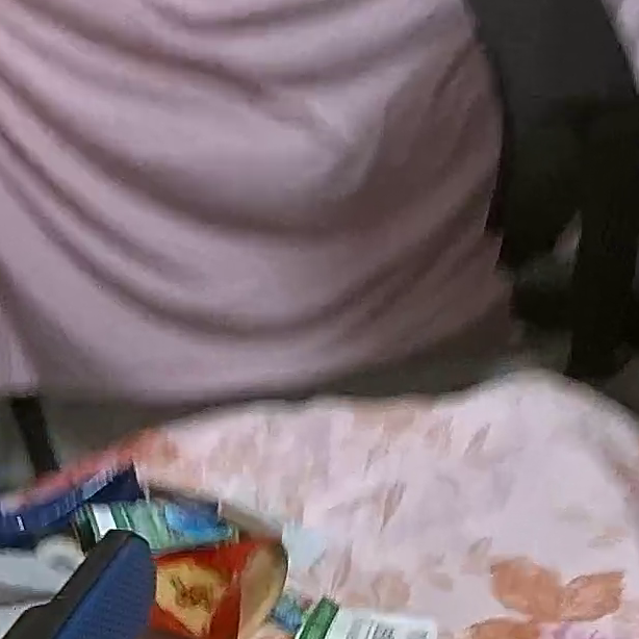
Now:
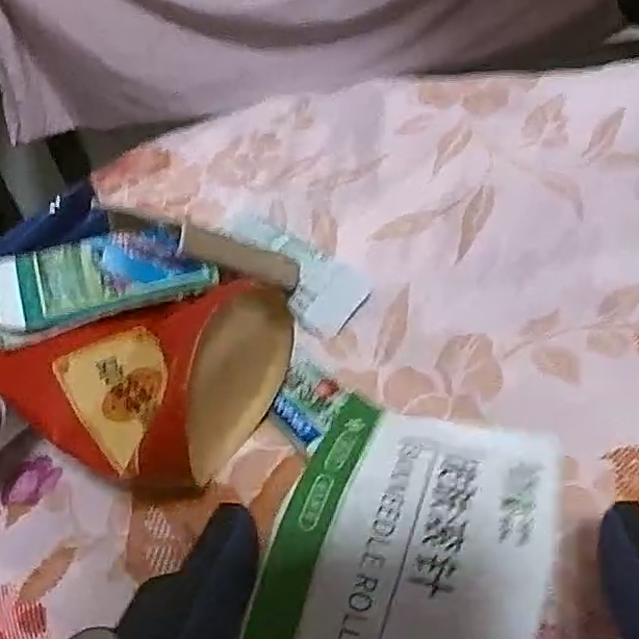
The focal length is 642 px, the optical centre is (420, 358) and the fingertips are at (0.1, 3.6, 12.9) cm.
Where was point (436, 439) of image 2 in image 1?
[371, 619]
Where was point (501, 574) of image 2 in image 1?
out of view
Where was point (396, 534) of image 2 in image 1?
out of view
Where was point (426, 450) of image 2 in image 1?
[366, 623]
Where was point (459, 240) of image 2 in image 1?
[383, 515]
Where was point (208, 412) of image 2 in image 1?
[244, 608]
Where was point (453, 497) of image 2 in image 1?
out of view
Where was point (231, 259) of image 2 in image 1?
[242, 523]
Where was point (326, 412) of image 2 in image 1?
[305, 614]
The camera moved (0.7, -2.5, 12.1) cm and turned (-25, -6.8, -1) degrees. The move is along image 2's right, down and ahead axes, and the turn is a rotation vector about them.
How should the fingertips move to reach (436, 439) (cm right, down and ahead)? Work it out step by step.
Match in image 1: (371, 619)
Lens distortion: too large to triangulate
Estimated depth ≈ 13.6 cm
Right of the camera = (x − centre x) × depth / focal length = (436 − 420) × 13.6 / 642 = 0.3 cm
Down from the camera = (y − centre y) × depth / focal length = (439 − 358) × 13.6 / 642 = 1.7 cm
From the fingertips = (right, down, depth) − fingertips = (0.3, 1.7, 13.6) − (0.1, 3.6, 12.9) = (0.2, -1.9, 0.7) cm
Between the fingers? maybe
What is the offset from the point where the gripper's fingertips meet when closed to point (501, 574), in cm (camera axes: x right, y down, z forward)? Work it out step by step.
Match in image 1: out of view, so can't triangulate
Estimated depth ≈ 11.4 cm
Right of the camera ≈ 1.5 cm
Down from the camera ≈ 4.0 cm
From the fingertips = (right, down, depth) − fingertips = (1.5, 4.0, 11.4) − (0.1, 3.6, 12.9) = (1.4, 0.4, -1.5) cm
Between the fingers? yes
